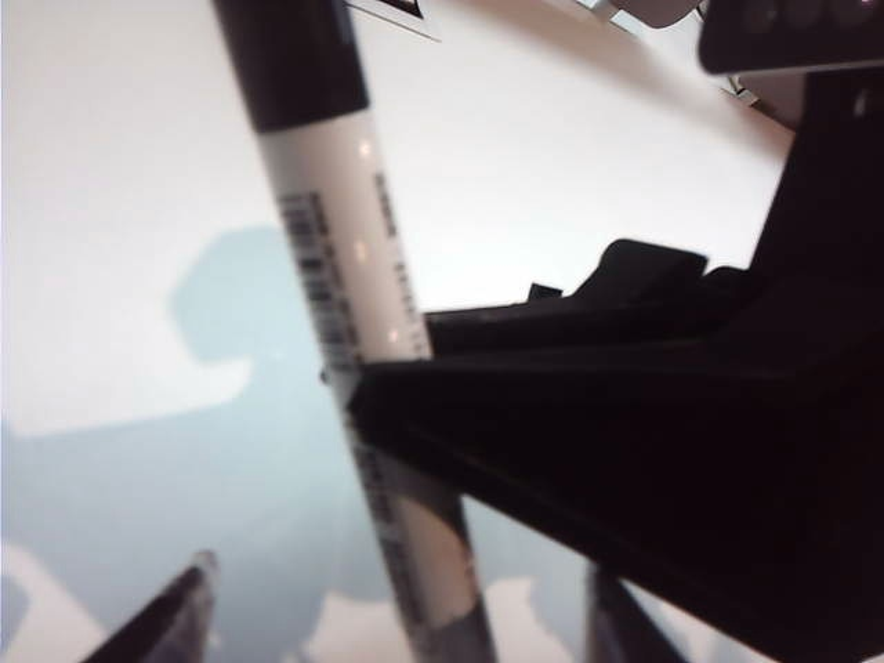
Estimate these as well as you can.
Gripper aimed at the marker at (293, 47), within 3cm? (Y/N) N
